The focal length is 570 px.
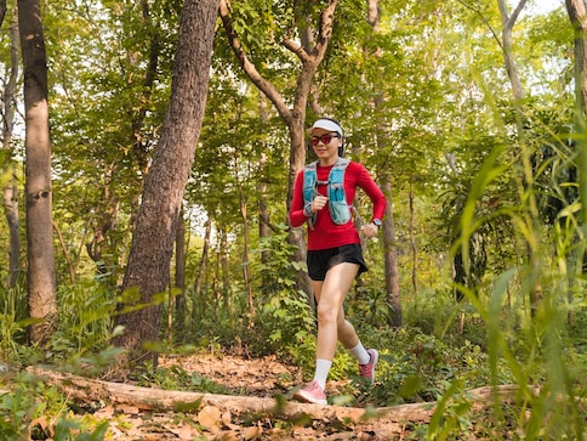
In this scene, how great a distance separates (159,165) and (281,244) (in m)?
2.37

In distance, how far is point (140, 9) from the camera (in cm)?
1116

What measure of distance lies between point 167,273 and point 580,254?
396 centimetres

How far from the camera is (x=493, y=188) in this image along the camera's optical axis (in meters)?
7.45

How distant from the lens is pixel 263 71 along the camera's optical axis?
981 centimetres

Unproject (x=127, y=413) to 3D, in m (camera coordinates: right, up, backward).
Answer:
(-0.94, -1.10, -3.29)

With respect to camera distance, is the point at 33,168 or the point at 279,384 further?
the point at 33,168

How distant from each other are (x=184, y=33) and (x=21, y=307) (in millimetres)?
3905

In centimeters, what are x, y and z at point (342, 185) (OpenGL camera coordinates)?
(35, 25, -403)

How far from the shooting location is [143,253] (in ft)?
15.3

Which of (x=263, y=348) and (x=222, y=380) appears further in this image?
(x=263, y=348)

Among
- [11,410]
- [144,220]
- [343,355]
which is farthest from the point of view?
[343,355]

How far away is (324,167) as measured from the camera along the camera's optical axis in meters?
4.20

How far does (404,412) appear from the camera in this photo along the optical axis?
2.97 metres

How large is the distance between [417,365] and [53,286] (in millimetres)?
4243

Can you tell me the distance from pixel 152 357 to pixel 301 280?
297 cm

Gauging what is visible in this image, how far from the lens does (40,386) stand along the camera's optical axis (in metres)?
3.03

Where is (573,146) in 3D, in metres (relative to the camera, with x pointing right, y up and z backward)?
(2.92, 0.77, -5.83)

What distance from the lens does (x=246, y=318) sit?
8.38 m

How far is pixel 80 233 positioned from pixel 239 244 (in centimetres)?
482

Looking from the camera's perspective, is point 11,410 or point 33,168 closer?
point 11,410

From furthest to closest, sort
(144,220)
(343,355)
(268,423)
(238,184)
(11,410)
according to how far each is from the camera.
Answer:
(238,184)
(343,355)
(144,220)
(268,423)
(11,410)

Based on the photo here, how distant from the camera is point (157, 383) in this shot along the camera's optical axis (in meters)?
4.33
